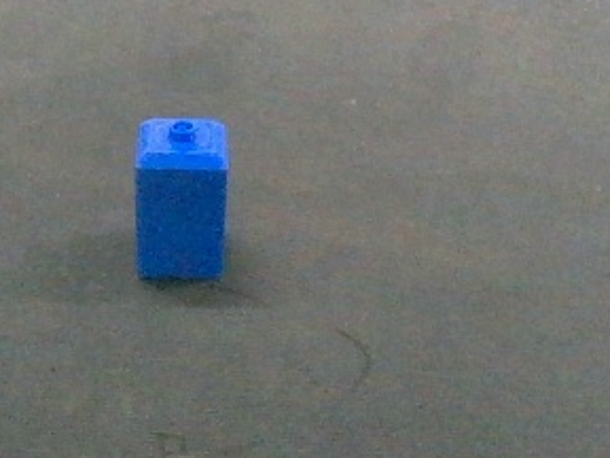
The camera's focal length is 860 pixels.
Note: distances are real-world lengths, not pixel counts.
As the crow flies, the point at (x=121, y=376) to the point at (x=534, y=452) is 184 mm.
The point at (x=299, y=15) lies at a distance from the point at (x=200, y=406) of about 506 mm.
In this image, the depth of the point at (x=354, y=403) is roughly 393 mm.
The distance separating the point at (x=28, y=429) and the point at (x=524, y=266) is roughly 282 mm.
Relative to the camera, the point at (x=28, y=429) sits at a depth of 360 mm.
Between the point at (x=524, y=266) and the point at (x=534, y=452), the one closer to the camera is the point at (x=534, y=452).
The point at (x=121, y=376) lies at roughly 391 mm from the camera.
